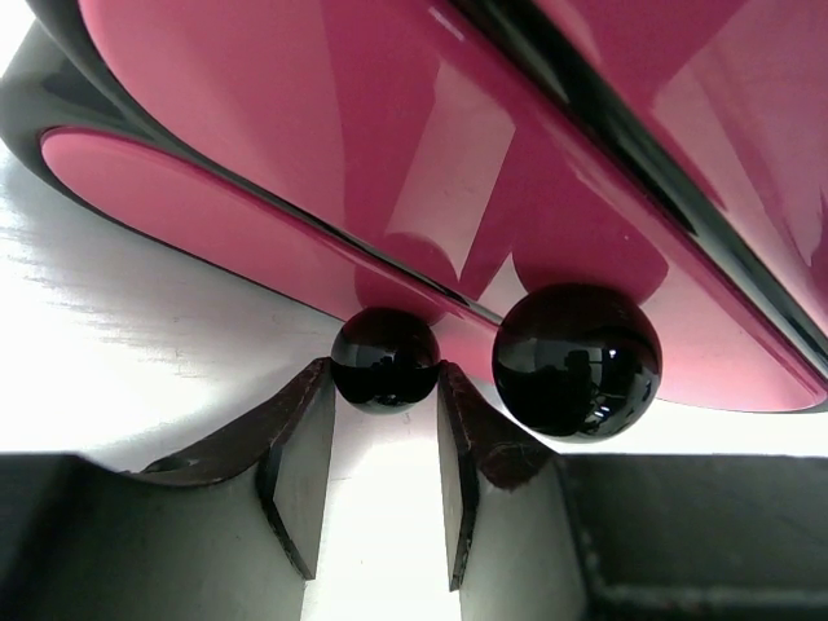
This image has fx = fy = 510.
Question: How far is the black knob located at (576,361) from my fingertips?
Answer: Estimated at 7.6 cm.

